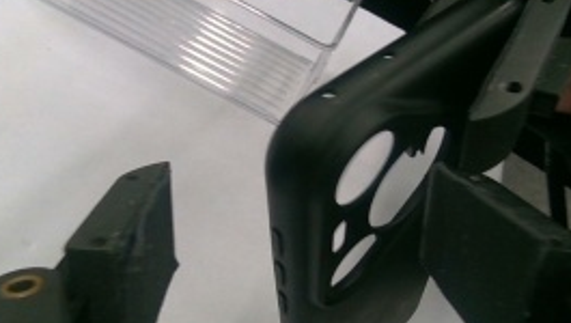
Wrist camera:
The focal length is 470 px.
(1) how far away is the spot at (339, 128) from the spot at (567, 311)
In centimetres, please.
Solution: 4.7cm
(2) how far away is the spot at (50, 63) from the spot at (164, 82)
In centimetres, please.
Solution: 7.5cm
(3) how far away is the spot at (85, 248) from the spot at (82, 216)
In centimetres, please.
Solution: 18.9cm
